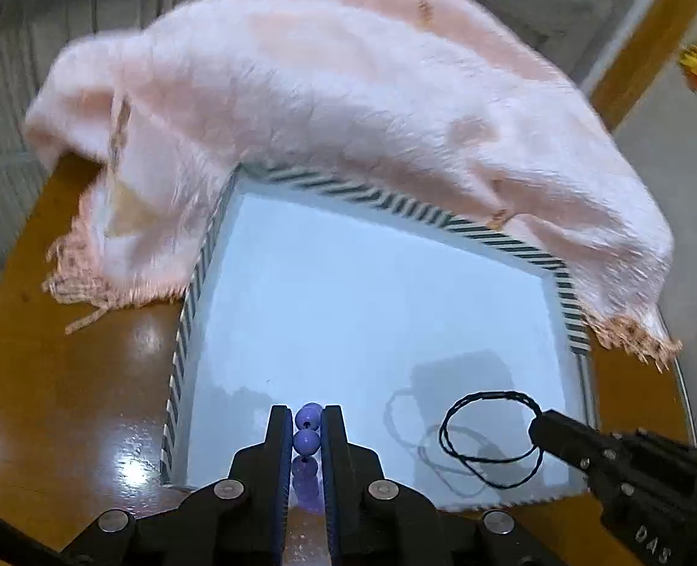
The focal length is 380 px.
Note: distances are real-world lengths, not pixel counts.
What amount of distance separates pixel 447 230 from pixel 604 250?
199mm

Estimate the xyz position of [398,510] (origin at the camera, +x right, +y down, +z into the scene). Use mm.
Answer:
(11, 46, 66)

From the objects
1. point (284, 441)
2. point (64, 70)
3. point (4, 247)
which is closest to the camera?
point (284, 441)

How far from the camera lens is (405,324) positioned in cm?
27.6

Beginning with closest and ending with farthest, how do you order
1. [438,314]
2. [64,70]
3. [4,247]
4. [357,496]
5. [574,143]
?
[357,496] → [64,70] → [438,314] → [574,143] → [4,247]

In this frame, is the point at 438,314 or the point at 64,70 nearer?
the point at 64,70

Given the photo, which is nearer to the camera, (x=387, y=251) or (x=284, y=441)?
(x=284, y=441)

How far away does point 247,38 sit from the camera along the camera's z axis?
0.225m

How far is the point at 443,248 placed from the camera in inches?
13.05

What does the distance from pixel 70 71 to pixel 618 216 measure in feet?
1.623

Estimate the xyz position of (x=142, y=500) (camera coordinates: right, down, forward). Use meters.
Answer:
(-0.115, 0.121, 0.161)

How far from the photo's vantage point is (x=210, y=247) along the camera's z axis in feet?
0.791

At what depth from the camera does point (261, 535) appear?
61 millimetres

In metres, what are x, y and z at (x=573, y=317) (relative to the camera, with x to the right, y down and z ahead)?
(0.220, 0.027, 0.317)

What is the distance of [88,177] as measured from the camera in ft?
0.868

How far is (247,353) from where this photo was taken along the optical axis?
225 millimetres

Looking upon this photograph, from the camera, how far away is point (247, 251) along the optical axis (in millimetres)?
263

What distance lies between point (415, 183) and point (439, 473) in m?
0.229

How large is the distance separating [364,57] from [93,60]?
206mm

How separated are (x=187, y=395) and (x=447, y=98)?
12.23 inches

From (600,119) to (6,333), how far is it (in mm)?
891

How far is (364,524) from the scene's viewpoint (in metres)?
0.066

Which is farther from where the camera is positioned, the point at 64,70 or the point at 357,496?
the point at 64,70
